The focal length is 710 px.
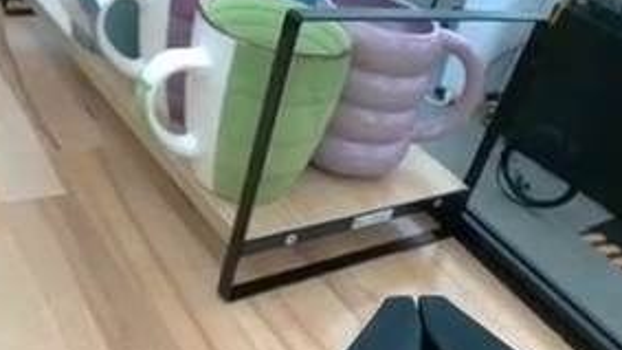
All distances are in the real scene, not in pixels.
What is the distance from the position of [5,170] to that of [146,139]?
94mm

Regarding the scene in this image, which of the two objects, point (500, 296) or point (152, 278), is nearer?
point (152, 278)

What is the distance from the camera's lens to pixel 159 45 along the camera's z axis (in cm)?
44.3

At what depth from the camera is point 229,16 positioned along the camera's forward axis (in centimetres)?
37.3

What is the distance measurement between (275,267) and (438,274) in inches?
4.71

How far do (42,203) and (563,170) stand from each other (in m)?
2.473

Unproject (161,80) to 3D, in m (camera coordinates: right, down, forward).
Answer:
(-0.075, -0.048, 0.367)

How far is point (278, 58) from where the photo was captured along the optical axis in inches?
13.44

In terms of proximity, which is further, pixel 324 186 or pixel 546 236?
pixel 546 236

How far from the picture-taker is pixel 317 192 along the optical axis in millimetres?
456

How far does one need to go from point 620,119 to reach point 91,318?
247.2 cm

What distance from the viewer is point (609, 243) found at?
2.315m

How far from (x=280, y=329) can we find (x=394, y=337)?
33.5 cm

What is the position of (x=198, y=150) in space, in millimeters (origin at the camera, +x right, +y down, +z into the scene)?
(-62, -13, 402)

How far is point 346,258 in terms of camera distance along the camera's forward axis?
1.593 ft

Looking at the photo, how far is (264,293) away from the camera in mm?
436

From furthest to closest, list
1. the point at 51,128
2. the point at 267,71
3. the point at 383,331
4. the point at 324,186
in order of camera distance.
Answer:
the point at 51,128 → the point at 324,186 → the point at 267,71 → the point at 383,331

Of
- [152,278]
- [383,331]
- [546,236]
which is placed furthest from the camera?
[546,236]

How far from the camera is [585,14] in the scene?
2.595 m

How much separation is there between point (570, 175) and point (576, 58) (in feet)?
1.428

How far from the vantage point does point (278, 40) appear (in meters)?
0.373

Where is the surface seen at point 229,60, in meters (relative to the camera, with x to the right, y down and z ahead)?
(-0.040, -0.057, 0.360)

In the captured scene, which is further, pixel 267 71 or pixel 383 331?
pixel 267 71
